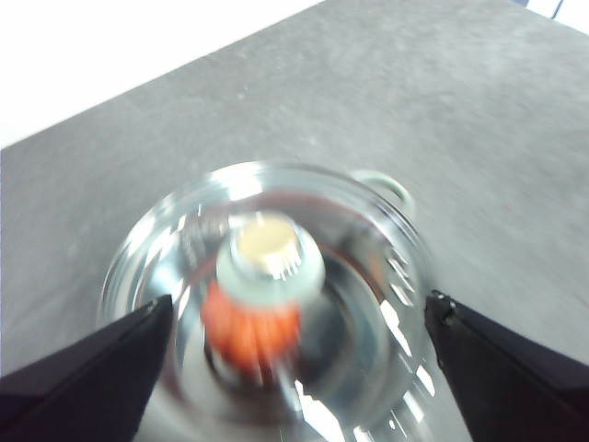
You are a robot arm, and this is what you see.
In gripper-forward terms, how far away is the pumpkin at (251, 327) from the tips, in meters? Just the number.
0.144

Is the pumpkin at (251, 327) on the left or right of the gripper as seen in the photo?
left

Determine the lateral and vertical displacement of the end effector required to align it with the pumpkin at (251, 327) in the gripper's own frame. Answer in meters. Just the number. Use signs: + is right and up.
[-0.036, -0.108]

